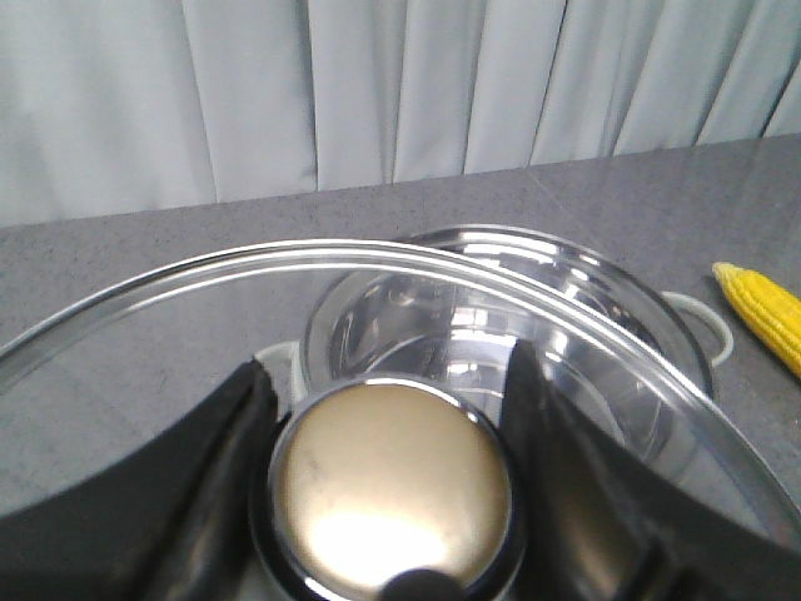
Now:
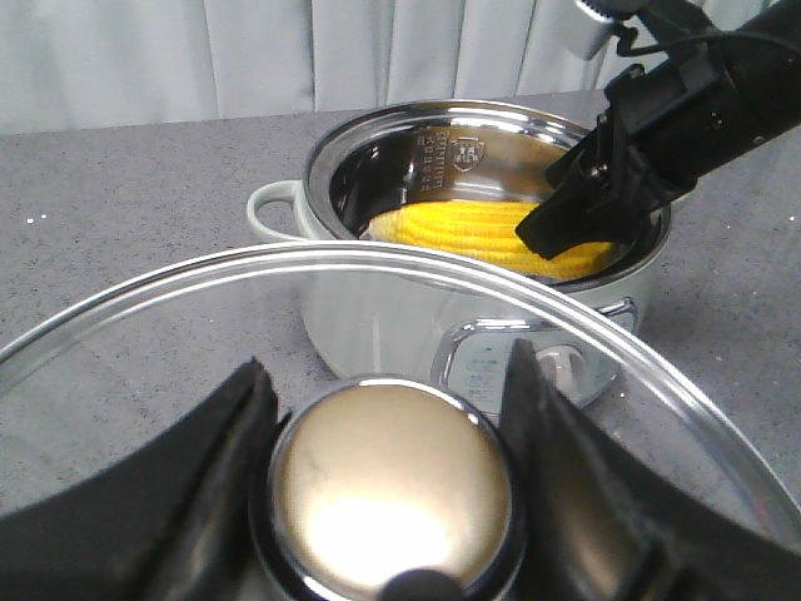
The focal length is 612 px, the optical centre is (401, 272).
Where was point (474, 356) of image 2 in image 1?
out of view
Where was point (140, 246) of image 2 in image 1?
[128, 371]
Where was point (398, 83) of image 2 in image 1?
[406, 160]
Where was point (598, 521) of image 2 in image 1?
on the gripper
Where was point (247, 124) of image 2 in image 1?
[246, 209]
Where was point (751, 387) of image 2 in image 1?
hidden
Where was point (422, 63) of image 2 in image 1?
[431, 138]
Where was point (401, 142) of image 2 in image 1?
hidden
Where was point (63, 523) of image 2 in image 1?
on the gripper
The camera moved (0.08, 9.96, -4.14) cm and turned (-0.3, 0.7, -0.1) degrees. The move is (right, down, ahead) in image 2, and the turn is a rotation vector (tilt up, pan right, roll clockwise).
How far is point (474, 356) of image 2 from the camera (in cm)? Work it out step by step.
In image 1: out of view, so can't triangulate
Estimated depth ≈ 27.6 cm
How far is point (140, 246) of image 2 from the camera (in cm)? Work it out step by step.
In image 1: (128, 371)
Lens distortion: small
With the camera's turn undone = (128, 371) rotated by (0.3, -0.7, 0.1) degrees = (119, 368)
Parallax in y = 368 - 246 = 122 px
Pixels from centre = 368 - 272 = 96 px
Depth = (focal length * move down - pixels from centre * move ahead) / parallax = (612 * 9.96 - 96 * (-4.14)) / 122 = (6095.52 - (-397.44)) / 122 = 6492.96 / 122 = 53.2 cm
